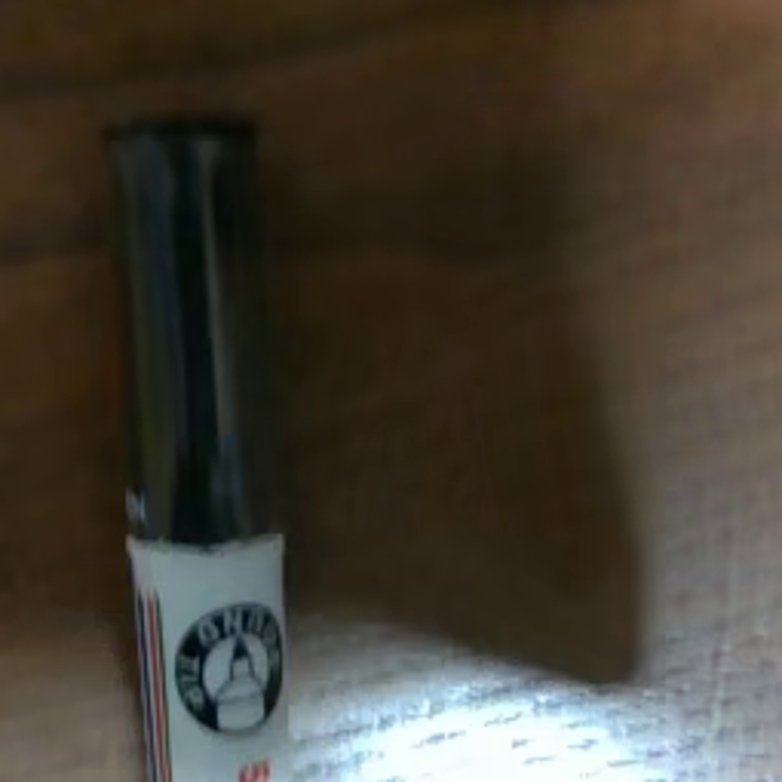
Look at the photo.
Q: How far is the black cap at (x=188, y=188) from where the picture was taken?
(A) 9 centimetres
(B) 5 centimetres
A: A
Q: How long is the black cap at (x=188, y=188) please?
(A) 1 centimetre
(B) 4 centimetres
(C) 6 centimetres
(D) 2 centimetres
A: B
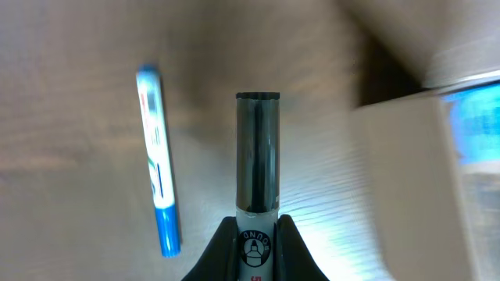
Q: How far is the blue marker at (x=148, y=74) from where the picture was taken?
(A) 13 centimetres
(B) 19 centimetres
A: B
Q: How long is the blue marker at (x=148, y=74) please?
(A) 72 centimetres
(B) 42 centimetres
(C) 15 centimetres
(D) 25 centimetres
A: C
